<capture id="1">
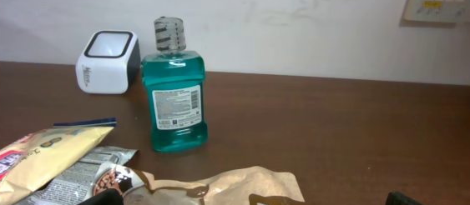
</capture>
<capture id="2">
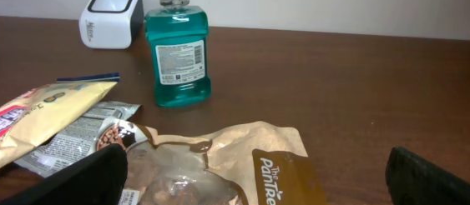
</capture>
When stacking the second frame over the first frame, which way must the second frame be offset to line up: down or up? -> Down.
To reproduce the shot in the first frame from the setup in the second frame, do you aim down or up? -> Up.
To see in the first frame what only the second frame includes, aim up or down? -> Down.
